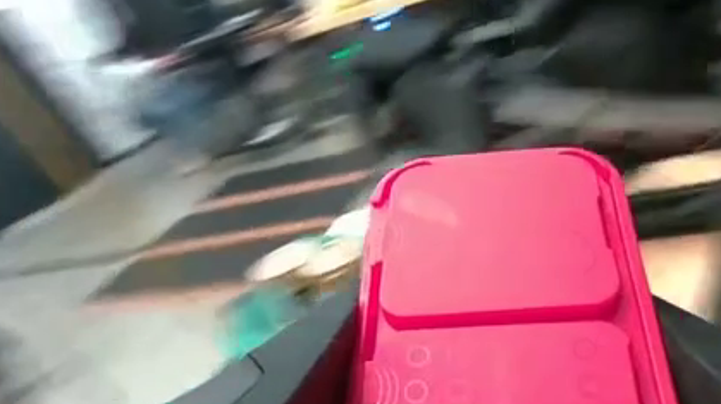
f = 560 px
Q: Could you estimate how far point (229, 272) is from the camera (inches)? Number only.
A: 114.3
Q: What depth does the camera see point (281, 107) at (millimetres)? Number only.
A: 4840
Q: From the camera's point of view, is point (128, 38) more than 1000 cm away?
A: no
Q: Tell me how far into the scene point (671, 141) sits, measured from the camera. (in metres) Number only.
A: 0.160
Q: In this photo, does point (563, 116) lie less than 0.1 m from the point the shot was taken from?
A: no
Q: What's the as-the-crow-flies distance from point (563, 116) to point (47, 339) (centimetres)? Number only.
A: 334.2
